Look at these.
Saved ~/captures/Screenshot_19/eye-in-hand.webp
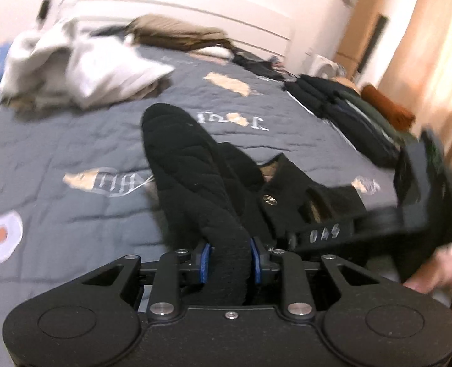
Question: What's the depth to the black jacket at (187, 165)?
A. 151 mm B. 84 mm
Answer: A. 151 mm

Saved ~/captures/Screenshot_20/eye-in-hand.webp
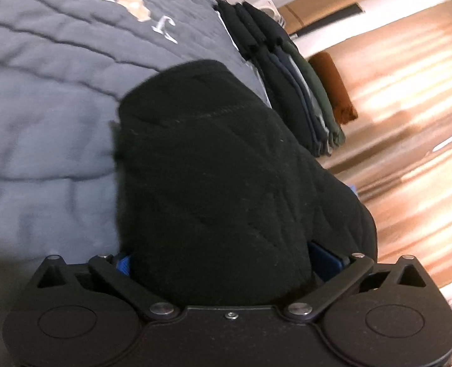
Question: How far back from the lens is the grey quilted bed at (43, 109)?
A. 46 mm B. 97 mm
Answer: B. 97 mm

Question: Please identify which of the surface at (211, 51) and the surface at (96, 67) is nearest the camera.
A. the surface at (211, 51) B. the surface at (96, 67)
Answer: B. the surface at (96, 67)

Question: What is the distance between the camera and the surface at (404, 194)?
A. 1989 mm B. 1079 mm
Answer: B. 1079 mm

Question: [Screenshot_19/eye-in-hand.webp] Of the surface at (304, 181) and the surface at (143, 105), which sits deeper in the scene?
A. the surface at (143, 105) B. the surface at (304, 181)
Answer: A. the surface at (143, 105)

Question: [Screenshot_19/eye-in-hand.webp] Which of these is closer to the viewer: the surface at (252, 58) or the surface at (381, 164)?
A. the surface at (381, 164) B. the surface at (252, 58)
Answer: A. the surface at (381, 164)

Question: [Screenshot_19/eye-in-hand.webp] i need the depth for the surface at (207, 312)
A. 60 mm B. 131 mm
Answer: A. 60 mm

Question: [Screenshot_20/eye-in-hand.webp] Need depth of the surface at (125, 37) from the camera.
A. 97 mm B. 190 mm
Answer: B. 190 mm

